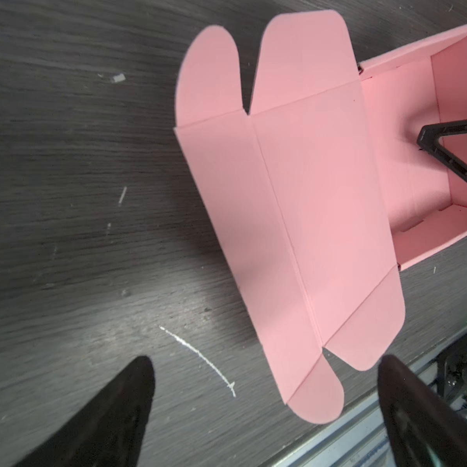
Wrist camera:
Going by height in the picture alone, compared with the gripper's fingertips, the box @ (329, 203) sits higher.
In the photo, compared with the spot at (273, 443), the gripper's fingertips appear higher.
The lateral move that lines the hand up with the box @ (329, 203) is 0.04 metres right.
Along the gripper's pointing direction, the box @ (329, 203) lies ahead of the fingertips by 0.09 metres.
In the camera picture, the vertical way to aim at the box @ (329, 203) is up.
